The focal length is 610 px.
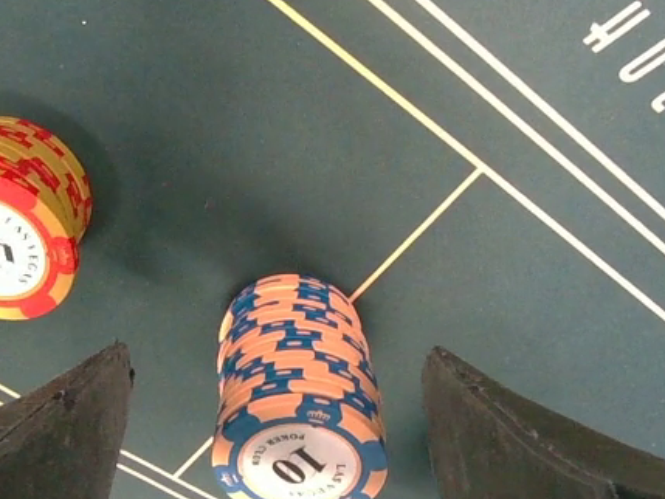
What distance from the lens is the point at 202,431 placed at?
200mm

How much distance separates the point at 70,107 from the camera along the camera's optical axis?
146 mm

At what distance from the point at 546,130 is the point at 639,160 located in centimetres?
2.5

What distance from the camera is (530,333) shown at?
0.179 metres

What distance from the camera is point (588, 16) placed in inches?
5.42

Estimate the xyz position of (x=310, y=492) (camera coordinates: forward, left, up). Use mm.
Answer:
(137, 5, -56)

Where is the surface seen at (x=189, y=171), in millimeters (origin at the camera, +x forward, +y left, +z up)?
(154, 37, 20)

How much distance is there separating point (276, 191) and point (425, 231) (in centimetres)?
4.0

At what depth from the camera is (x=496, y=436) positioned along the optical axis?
0.098m

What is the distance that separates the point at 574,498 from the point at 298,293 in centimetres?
9.5

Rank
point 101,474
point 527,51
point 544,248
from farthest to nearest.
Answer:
point 544,248, point 527,51, point 101,474

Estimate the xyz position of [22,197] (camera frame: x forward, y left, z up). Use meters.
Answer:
(0.128, 0.068, 0.011)

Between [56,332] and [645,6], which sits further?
[56,332]

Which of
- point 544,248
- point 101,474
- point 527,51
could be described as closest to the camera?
point 101,474

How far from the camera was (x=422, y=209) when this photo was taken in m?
0.160

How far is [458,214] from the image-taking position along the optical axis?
16.1cm

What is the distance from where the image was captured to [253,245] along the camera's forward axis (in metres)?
0.165

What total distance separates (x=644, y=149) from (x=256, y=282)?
10.2cm

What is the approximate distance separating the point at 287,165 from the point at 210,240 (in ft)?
0.101

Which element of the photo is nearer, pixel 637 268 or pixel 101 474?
pixel 101 474

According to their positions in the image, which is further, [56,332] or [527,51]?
[56,332]

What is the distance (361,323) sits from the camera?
0.178 meters

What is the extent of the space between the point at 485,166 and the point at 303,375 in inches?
2.71
